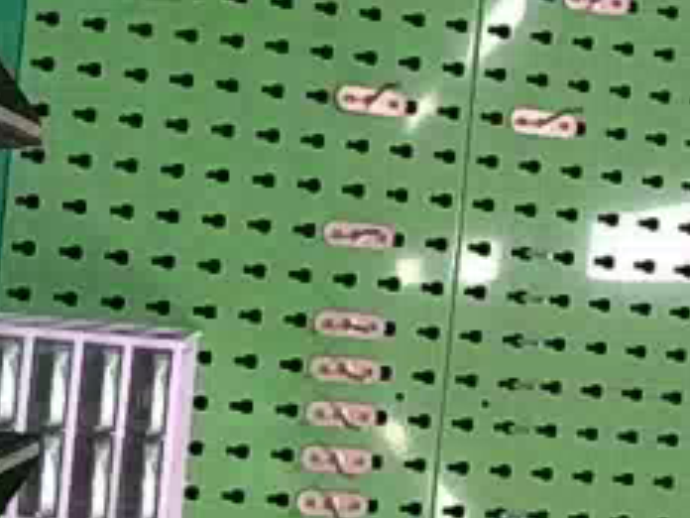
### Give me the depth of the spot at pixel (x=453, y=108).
The spot at pixel (x=453, y=108) sits 76.3 centimetres from the camera.

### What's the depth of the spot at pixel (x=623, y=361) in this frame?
Judging by eye, the spot at pixel (x=623, y=361) is 75.4 centimetres from the camera.

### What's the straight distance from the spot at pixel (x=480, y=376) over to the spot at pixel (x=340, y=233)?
The straight-line distance between the spot at pixel (x=480, y=376) and the spot at pixel (x=340, y=233) is 22.6 centimetres.

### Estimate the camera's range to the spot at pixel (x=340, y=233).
The spot at pixel (x=340, y=233) sits 71.7 centimetres from the camera.

